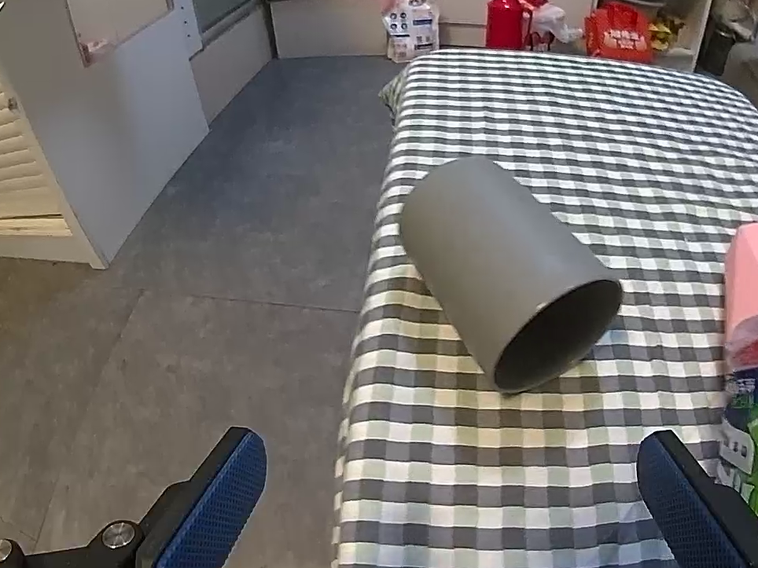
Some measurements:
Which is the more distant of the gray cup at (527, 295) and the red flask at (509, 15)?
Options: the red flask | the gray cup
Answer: the red flask
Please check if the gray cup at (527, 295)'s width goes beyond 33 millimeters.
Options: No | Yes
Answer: Yes
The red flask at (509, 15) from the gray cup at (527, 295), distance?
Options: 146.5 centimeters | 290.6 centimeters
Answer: 146.5 centimeters
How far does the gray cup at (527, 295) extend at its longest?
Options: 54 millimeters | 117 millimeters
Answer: 117 millimeters
